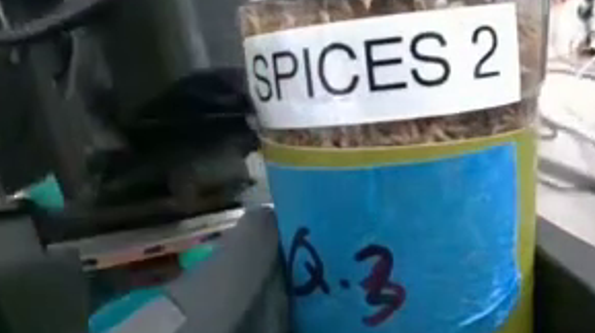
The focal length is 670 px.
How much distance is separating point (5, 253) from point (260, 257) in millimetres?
104

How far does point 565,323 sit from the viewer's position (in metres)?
0.08

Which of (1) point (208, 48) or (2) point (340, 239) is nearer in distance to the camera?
(2) point (340, 239)

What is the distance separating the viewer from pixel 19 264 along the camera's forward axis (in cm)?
16.5

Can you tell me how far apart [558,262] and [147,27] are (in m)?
0.13

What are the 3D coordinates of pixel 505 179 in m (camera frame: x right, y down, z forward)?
(0.026, 0.002, 0.082)

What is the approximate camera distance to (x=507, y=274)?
0.09m

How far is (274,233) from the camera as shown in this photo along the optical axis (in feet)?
0.31

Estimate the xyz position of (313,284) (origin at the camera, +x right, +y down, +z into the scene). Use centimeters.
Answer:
(0.2, 1.5, 8.8)

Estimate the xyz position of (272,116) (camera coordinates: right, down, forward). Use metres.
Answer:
(-0.003, -0.007, 0.087)

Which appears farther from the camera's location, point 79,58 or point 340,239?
point 79,58

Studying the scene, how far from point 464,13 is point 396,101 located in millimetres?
13

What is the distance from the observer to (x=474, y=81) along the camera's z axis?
0.08 metres

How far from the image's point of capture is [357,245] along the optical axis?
0.08m

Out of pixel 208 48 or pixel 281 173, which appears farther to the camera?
pixel 208 48

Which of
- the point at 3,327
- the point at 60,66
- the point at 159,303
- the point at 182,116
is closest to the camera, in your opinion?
the point at 159,303

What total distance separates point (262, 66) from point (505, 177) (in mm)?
34

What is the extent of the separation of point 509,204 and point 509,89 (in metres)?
0.01

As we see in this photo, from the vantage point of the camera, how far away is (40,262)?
0.17m

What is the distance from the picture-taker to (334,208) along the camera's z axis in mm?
83

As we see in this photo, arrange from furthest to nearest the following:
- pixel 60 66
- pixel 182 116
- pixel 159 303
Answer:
pixel 60 66 → pixel 182 116 → pixel 159 303

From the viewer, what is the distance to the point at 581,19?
10.667 feet

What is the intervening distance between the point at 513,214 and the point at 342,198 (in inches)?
0.88
